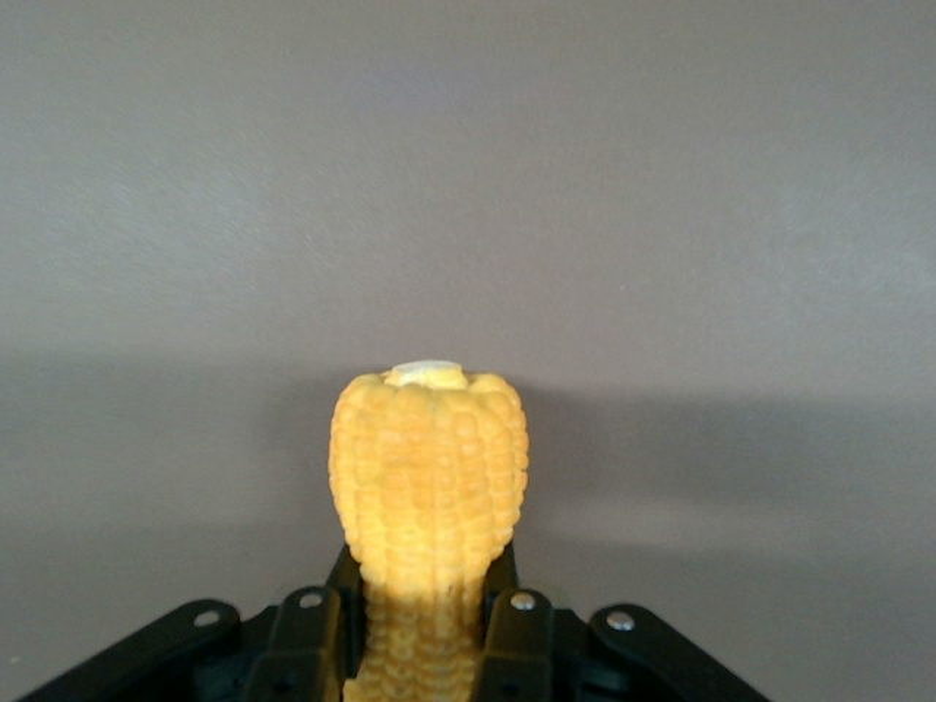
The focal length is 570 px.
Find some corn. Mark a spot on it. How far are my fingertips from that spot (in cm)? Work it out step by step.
Where the fingertips would meet: at (434, 559), depth ≈ 16.4 cm
Corn: at (427, 452), depth ≈ 12.7 cm
Ahead = object depth - fingertip depth = 12.7 - 16.4 = -3.7 cm
Right of the fingertips ≈ 0.1 cm
Down from the fingertips ≈ -3.7 cm
Straight-line distance = √(ahead² + right² + down²) = √((-3.7)² + 0.1² + (-3.7)²) = 5.2 cm
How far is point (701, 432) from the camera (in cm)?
17.3
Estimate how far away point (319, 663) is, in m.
0.093
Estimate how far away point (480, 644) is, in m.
0.131
